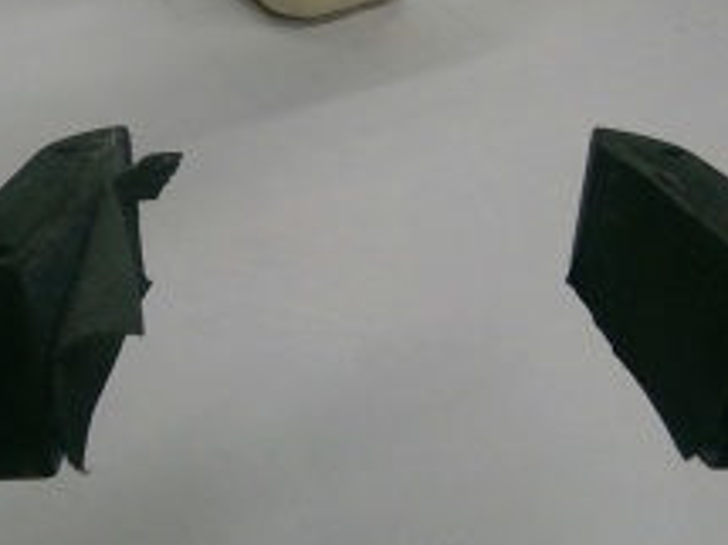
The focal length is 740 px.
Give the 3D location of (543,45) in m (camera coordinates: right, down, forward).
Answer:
(0.083, -0.106, 0.340)

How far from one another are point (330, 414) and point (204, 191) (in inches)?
3.54

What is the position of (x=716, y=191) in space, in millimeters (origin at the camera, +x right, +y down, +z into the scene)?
(43, -10, 92)

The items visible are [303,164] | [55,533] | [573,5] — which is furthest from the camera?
[573,5]

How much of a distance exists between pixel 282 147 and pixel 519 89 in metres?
0.113

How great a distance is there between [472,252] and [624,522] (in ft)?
0.305

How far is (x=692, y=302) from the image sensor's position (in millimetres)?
88

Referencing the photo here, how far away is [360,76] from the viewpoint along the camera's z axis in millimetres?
300

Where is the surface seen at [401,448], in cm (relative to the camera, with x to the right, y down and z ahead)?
(0.9, 4.6, 19.7)

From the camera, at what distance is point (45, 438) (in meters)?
0.080

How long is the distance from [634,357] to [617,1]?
336mm

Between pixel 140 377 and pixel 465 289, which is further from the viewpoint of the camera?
pixel 465 289

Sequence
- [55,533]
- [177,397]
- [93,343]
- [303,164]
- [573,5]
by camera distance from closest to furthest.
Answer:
[93,343], [55,533], [177,397], [303,164], [573,5]

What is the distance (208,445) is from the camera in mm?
187

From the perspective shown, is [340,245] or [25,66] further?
[25,66]

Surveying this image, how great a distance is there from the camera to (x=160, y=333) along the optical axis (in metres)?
0.204

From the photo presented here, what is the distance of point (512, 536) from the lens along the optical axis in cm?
18.8

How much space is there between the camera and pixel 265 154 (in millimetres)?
259

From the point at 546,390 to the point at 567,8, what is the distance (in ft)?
0.756

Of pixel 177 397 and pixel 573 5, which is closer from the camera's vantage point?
pixel 177 397

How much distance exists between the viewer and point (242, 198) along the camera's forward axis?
244 millimetres

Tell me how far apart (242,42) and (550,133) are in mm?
132

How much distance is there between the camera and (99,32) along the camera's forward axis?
28.8 centimetres
